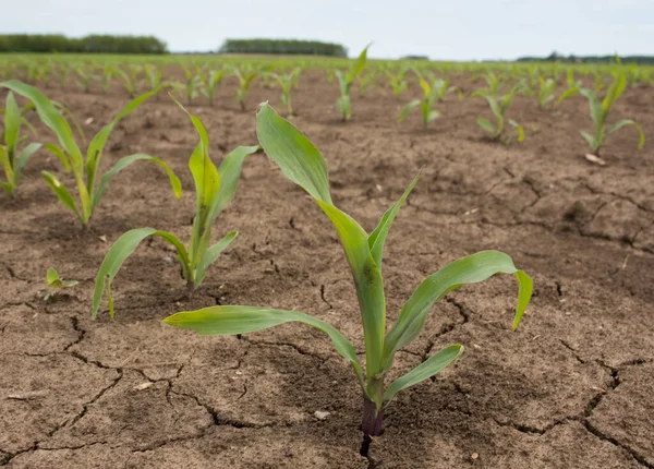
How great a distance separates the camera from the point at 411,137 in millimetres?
3369

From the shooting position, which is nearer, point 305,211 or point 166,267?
point 166,267

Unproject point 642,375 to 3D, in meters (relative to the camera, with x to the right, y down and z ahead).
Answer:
(0.81, 0.36, 1.39)

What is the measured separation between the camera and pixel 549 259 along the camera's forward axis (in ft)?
6.85

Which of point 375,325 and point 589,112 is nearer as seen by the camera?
point 375,325

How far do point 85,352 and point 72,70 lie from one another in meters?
7.93

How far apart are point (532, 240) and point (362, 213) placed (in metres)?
0.75

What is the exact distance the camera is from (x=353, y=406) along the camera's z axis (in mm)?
1263

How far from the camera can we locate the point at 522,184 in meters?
2.66

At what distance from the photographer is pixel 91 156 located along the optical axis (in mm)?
2004

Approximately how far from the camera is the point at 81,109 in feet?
14.8

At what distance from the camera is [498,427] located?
1.20m

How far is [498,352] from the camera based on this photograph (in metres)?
1.48

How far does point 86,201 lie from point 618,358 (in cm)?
190

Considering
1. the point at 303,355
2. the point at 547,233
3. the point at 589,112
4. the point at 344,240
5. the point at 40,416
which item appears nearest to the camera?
the point at 344,240

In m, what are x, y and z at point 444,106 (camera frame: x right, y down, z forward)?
(1.02, -1.11, 4.70)

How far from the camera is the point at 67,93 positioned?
5516 millimetres

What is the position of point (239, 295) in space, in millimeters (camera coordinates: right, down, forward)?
(-287, 198, 1770)

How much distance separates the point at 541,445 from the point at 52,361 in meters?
1.21

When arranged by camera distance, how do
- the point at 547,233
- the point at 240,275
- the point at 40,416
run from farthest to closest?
the point at 547,233, the point at 240,275, the point at 40,416

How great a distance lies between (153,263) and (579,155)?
2408mm

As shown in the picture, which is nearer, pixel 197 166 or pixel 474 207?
pixel 197 166

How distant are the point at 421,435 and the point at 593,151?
2491mm
